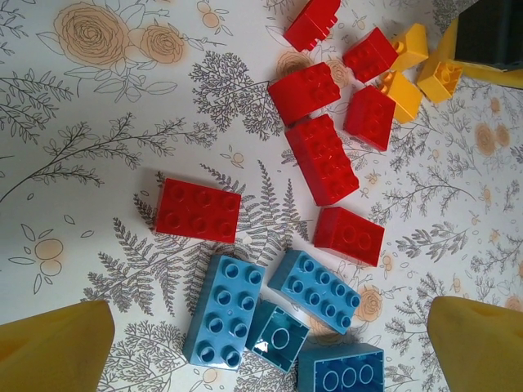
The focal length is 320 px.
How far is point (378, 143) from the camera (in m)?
0.260
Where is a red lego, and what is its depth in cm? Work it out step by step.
Location: (194, 211)
Endpoints: (159, 205), (237, 216)
Size in the image = √((237 − 159)² + (216 − 205)²) = 79 px
Real size ≈ 4.8 cm
Distance from the camera = focal length × real size / size in the image = 320 × 4.8 / 79 = 19.4 cm
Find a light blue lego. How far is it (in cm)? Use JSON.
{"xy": [351, 367], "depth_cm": 22.2}
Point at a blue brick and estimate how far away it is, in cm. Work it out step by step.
Location: (216, 335)
Endpoints: (208, 366), (239, 260)
Size in the image = √((239 − 208)² + (366 − 260)²) = 110 px
Real size ≈ 6.2 cm
Distance from the camera = focal length × real size / size in the image = 320 × 6.2 / 110 = 18.0 cm
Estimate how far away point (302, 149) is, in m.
0.237
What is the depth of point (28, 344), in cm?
6.8
